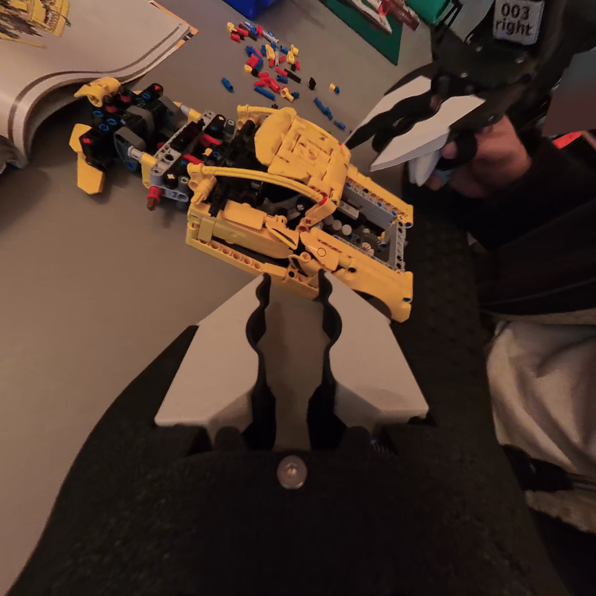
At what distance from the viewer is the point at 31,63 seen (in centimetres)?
14.5

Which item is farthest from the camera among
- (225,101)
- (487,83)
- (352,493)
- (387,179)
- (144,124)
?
(387,179)

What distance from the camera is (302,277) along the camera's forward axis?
0.595 feet

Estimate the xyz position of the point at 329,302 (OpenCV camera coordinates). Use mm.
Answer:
(13, 2, 106)

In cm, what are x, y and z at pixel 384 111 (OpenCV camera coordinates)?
(7.8, -16.7, 22.5)

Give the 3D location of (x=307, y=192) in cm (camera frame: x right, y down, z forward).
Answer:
(0.6, -6.1, 14.4)

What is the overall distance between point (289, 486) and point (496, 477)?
4.4 centimetres

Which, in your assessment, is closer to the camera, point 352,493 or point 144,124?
point 352,493

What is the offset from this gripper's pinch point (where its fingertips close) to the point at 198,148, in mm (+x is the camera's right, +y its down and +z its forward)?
(-72, -94, 29)

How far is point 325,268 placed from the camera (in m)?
0.162

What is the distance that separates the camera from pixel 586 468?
19.1 cm

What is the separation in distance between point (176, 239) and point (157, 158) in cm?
5.0

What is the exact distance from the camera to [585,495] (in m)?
0.185

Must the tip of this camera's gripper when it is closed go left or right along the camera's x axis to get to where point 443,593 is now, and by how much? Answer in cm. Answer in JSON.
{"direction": "right", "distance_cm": 2.1}

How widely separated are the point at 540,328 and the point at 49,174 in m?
0.423

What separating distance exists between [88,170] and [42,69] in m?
0.060

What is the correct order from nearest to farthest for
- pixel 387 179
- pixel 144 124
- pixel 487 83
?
pixel 144 124
pixel 487 83
pixel 387 179

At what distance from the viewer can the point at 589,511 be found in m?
0.182

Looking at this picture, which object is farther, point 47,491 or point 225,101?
point 225,101

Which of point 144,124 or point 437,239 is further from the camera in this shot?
point 437,239

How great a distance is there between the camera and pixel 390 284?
17.4 centimetres

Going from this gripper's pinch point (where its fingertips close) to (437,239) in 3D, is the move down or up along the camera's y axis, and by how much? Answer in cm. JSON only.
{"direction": "up", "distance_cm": 5.1}

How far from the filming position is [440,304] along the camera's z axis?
23.5 centimetres

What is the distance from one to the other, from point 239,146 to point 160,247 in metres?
0.086

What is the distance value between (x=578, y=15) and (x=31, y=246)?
1431mm

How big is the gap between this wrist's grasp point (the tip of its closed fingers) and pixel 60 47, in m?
0.234

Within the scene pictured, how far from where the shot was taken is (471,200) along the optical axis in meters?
0.326
